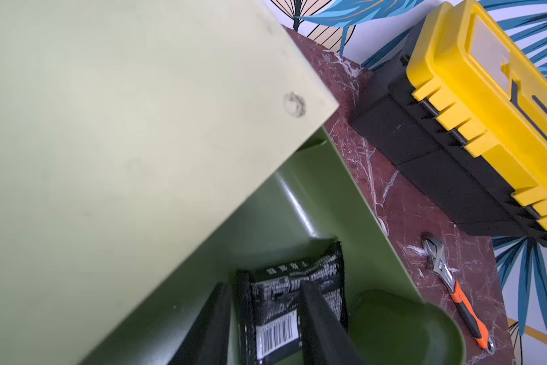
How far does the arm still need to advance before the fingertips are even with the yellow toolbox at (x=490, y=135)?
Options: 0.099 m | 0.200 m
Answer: 0.200 m
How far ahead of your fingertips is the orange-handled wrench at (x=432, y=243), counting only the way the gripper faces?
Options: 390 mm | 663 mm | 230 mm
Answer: 230 mm
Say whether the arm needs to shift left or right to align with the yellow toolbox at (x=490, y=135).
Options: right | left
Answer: right
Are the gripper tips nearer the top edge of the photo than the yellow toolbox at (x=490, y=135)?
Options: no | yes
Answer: no
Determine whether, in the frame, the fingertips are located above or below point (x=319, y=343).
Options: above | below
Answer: above
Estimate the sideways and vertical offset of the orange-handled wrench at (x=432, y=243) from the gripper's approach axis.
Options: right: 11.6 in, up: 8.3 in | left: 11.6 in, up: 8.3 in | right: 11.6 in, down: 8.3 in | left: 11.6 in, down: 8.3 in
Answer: right: 11.6 in, down: 8.3 in
